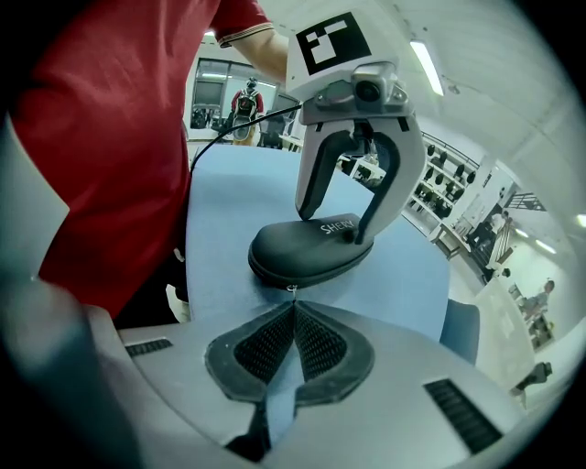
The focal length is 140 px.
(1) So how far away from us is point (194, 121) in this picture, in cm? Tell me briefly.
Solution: Close to 283.0cm.
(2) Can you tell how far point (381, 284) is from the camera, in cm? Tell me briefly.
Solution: 17.4cm from the camera.
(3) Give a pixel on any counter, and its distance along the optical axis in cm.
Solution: (229, 197), 22.3cm
